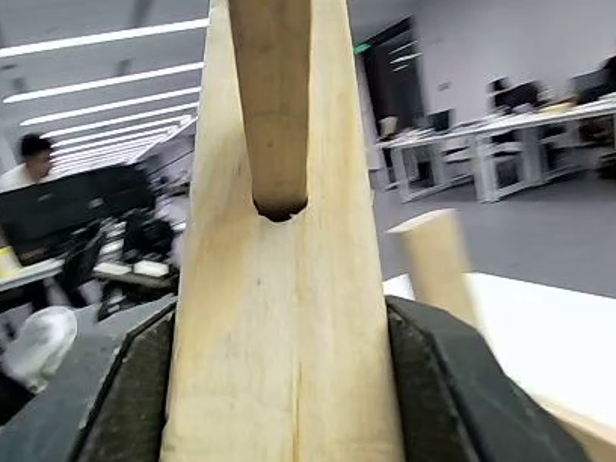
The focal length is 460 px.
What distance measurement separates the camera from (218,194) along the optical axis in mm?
100

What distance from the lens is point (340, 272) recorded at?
89 millimetres

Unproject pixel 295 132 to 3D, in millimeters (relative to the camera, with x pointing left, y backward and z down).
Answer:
(2, -86, -18)

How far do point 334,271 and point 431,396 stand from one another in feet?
0.101

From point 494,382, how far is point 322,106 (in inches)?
2.88

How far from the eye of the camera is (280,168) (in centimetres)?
9.0

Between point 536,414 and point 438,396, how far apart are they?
0.041 ft

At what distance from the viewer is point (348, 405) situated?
0.075 m

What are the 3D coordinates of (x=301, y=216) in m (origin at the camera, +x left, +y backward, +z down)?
(0.002, -0.096, -0.003)

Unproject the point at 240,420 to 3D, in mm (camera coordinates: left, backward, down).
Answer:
(11, -73, 32)

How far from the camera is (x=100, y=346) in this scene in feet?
0.229

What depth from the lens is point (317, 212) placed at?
0.317ft

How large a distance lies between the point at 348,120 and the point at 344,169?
16 mm

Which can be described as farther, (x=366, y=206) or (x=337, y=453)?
(x=366, y=206)

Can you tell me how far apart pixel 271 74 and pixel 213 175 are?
33mm

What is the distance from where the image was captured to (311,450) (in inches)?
2.78

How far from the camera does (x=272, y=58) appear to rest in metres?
0.074

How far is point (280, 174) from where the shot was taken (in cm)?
9.0
